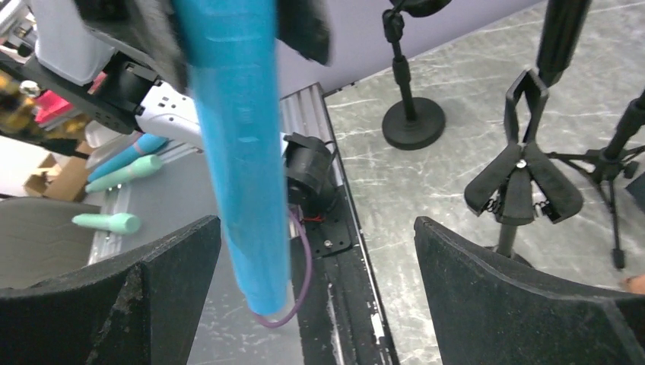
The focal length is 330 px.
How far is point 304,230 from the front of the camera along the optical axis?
549 millimetres

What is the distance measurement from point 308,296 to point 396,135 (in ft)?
0.99

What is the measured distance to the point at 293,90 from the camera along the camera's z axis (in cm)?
74.7

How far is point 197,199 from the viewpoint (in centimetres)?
68.6

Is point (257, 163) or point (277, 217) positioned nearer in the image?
point (257, 163)

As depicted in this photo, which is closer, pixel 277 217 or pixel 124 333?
pixel 124 333

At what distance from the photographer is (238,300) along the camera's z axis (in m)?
0.53

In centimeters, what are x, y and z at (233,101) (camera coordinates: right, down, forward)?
(-3.2, -2.7, 11.0)

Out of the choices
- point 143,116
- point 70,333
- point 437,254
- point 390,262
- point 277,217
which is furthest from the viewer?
point 390,262

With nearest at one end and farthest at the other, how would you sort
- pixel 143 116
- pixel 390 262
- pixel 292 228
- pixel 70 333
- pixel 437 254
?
pixel 70 333 → pixel 437 254 → pixel 143 116 → pixel 390 262 → pixel 292 228

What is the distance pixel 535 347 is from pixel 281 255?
0.12 m

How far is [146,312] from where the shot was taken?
3.51 inches

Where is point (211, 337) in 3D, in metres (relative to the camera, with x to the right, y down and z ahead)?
(-0.184, 0.247, 0.518)

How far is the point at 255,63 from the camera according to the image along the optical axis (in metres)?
0.10

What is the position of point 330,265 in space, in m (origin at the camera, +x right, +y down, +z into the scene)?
(0.003, 0.129, 0.509)

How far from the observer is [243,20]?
0.10m

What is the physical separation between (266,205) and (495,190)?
0.11m

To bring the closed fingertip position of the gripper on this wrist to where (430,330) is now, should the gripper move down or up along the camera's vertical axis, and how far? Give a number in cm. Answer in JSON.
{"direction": "down", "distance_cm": 17.3}

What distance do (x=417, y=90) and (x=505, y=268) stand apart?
0.59 m

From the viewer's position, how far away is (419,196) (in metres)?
0.52

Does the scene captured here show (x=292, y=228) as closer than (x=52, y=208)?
Yes

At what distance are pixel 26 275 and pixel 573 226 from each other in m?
1.37

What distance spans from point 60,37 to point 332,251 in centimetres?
41.4

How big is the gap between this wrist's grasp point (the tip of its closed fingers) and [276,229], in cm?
2.0

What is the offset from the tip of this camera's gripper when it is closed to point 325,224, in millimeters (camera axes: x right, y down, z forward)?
(0, 53, 392)

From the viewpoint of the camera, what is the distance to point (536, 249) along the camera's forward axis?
0.42 metres

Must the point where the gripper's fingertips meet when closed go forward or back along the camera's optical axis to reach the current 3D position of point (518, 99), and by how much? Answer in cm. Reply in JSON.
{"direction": "forward", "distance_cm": 2.3}
